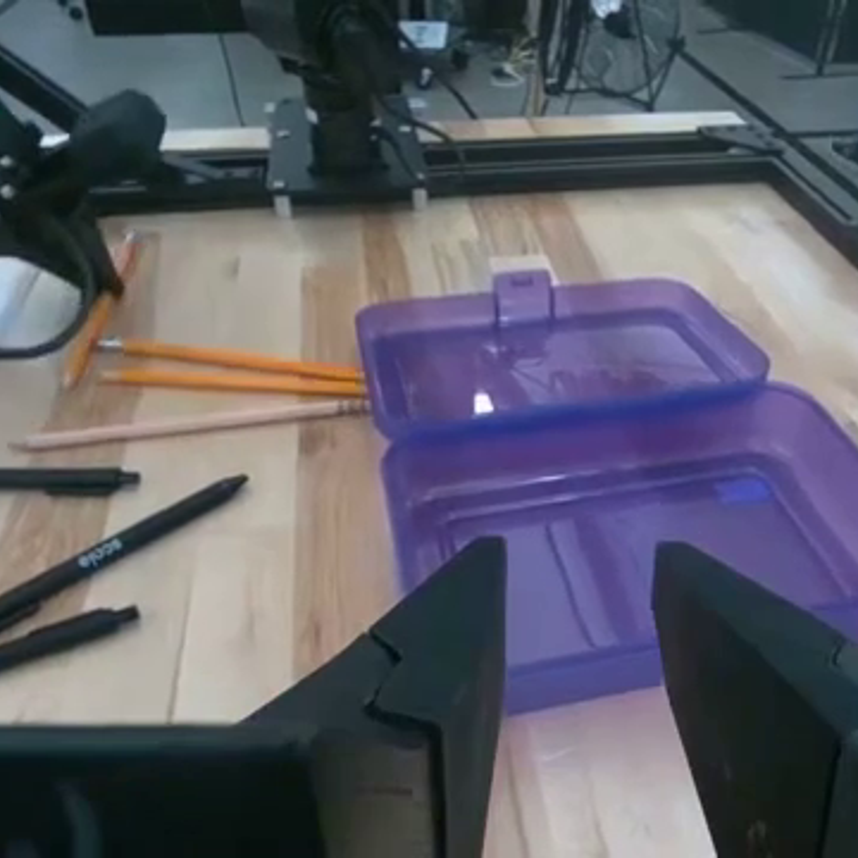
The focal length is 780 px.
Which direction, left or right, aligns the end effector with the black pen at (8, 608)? Left
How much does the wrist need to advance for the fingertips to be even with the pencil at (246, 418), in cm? 29.8 cm
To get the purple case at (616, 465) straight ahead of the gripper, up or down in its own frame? Down
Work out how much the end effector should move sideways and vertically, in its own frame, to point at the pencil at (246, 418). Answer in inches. Left 6.1 in and down 3.2 in
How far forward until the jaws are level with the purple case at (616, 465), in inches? 10.7 in
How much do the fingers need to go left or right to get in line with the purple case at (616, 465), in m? Right 0.041 m
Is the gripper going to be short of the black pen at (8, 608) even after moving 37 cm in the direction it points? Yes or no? No
